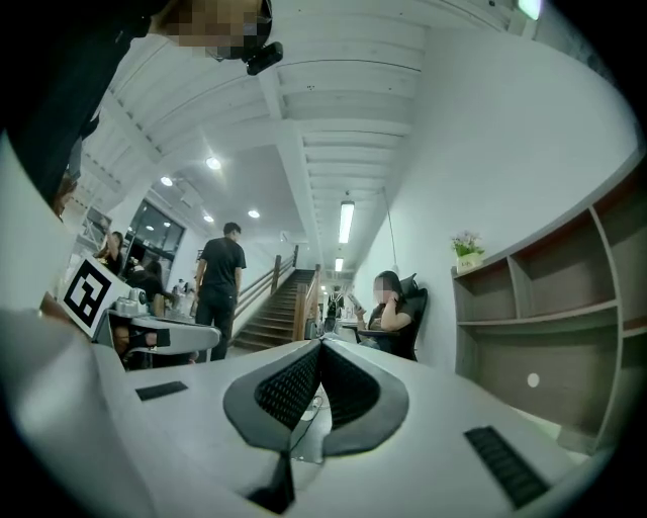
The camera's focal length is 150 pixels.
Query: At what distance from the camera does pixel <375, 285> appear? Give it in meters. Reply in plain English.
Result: Relative to the camera, pixel <375, 285> sits at a depth of 1.199m.
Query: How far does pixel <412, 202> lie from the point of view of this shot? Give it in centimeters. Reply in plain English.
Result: From the viewpoint of this photo, pixel <412, 202> is 131.0cm away.
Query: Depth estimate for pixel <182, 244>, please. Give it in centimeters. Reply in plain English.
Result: The distance from the camera to pixel <182, 244> is 326.7cm.
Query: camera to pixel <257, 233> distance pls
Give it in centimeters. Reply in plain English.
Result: The depth of pixel <257, 233> is 363.7cm.
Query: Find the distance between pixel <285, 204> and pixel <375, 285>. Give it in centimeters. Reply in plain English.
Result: distance from pixel <285, 204> to pixel <375, 285> is roughly 231.8cm
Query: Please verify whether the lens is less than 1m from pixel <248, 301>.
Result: no
